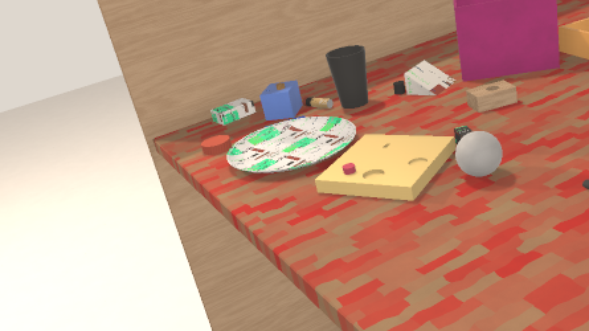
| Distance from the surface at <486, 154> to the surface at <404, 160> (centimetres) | 12.3 |
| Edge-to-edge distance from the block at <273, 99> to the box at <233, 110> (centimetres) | 3.9 |
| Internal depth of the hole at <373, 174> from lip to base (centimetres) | 0.6 |
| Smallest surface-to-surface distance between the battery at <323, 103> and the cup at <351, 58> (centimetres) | 1.4 |
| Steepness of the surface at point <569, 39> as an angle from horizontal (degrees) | 90 |
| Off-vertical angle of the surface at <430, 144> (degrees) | 90 |
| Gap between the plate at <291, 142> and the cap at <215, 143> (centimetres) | 2.5 |
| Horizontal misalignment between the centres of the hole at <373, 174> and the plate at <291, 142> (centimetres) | 22.9 |
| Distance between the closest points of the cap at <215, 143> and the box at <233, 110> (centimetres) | 9.5 |
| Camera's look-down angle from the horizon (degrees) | 23 |
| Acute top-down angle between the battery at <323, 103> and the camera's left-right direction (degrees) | 44 |
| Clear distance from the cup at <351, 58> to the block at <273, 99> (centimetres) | 8.1 |
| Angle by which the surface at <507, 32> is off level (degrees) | 90 |
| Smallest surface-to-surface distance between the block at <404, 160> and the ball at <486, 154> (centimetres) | 3.3 |
